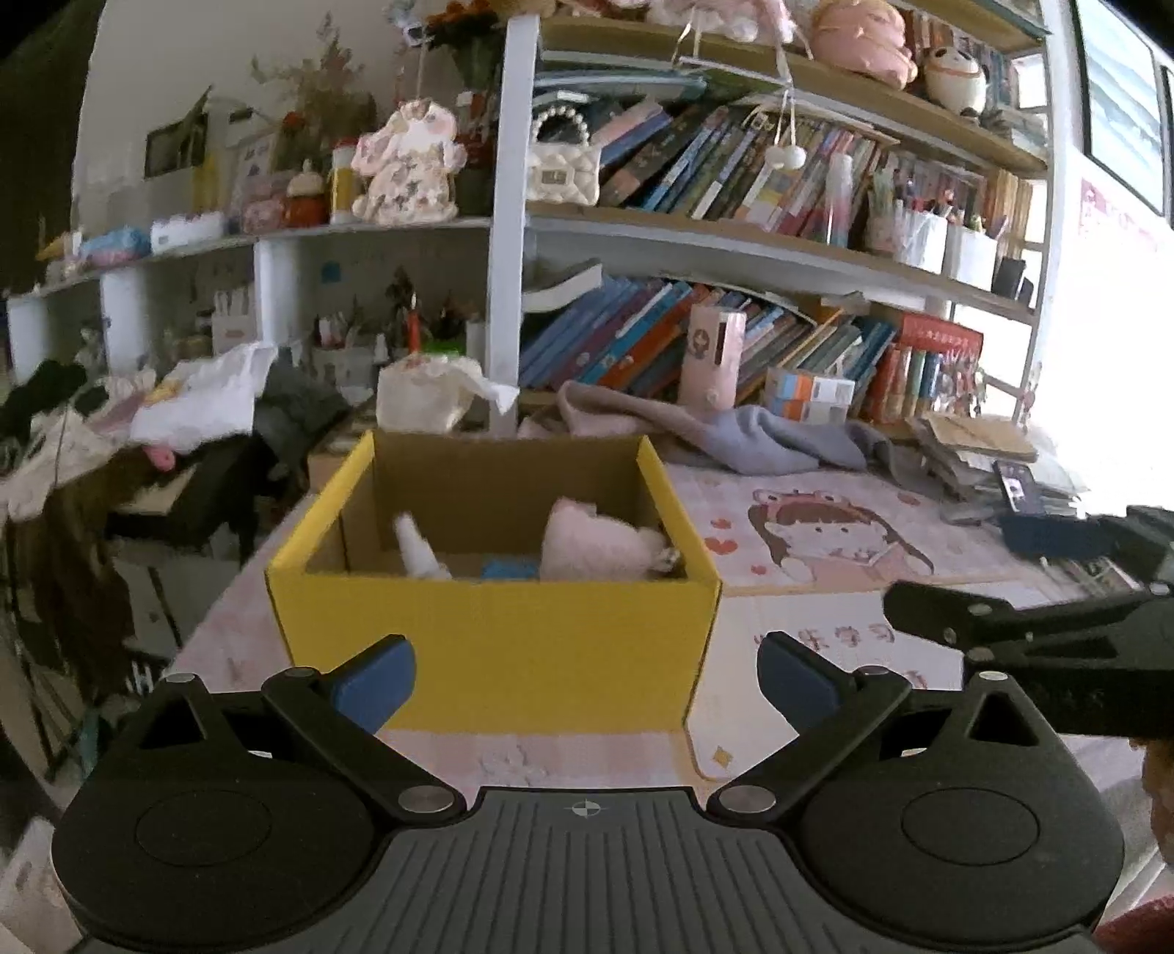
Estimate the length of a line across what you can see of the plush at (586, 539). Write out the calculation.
True size ≈ 8.0 cm
Endpoints: (543, 539), (666, 539)
Apparent size = 666 - 543 = 123 px
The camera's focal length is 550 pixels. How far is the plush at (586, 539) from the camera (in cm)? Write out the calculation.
Depth = focal length * true size / apparent size = 550 * 8.0 / 123 = 35.8 cm
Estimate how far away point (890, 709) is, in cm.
7.6
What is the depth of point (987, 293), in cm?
70.2
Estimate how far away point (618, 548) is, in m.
0.339
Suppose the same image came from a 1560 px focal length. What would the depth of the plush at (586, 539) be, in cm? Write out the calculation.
Depth = focal length * true size / apparent size = 1560 * 8.0 / 123 = 101.5 cm
